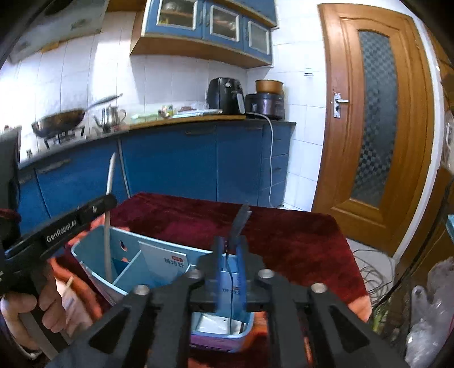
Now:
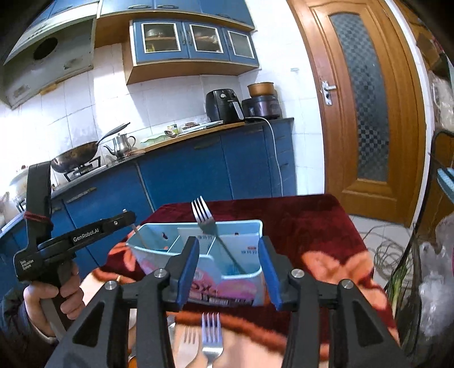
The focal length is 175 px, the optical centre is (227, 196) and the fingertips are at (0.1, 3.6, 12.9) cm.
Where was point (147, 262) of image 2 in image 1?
[93, 280]
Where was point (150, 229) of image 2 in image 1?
[105, 233]
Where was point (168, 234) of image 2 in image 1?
[128, 244]
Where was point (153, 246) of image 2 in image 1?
[109, 255]
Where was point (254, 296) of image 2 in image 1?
[231, 348]
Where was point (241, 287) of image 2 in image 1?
[217, 342]
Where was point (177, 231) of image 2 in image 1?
[138, 245]
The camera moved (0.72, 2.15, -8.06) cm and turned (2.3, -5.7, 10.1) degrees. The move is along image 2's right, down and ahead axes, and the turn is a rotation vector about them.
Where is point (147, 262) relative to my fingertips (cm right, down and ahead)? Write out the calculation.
In image 1: (93, 280)
Lens distortion: too large to triangulate
Depth by eye ~ 21.5 cm
Right of the camera ~ -11.4 cm
Down from the camera ~ 9.3 cm
From the fingertips = (right, down, depth) - fingertips = (-11.4, 9.3, 21.5) - (0.1, 3.6, 12.9) = (-11.5, 5.7, 8.6) cm
Between the fingers? no
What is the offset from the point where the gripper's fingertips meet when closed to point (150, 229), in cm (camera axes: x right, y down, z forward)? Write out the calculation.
In image 1: (105, 233)
Lens distortion: too large to triangulate
Depth by eye ~ 26.7 cm
Right of the camera ~ -12.8 cm
Down from the camera ~ 5.4 cm
From the fingertips = (right, down, depth) - fingertips = (-12.8, 5.4, 26.7) - (0.1, 3.6, 12.9) = (-12.9, 1.8, 13.8) cm
Between the fingers? no
